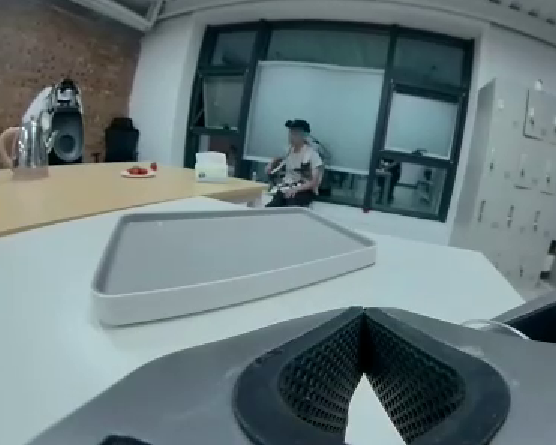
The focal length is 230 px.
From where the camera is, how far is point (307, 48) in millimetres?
2293

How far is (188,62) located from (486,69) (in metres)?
3.57

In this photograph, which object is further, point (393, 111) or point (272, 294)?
point (393, 111)

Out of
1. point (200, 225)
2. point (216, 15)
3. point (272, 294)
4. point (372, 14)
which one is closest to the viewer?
point (272, 294)

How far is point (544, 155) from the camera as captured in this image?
93.2cm

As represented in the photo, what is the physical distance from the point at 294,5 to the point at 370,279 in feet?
9.58

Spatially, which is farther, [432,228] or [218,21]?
[218,21]

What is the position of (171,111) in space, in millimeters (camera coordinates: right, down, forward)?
(-1469, -1384, 2851)

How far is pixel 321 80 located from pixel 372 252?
8.433 ft

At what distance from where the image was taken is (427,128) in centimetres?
192.1

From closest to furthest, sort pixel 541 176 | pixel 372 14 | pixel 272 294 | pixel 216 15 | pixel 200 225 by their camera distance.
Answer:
1. pixel 272 294
2. pixel 200 225
3. pixel 541 176
4. pixel 372 14
5. pixel 216 15

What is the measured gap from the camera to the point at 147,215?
1.344 feet

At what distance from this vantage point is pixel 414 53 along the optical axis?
5.819 ft

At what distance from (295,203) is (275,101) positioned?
1.36 meters

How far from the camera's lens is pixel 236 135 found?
288.8 cm

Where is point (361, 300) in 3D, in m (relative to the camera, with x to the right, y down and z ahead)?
(0.097, 0.098, 0.259)

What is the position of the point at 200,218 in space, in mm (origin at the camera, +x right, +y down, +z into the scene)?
(-149, -7, 452)

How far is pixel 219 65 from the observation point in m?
2.74

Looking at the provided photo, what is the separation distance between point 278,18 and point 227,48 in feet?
2.74

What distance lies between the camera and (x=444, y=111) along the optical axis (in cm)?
179.0

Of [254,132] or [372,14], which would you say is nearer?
[372,14]

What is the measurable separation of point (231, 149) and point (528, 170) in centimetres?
329.1

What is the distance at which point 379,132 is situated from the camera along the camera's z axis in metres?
2.12
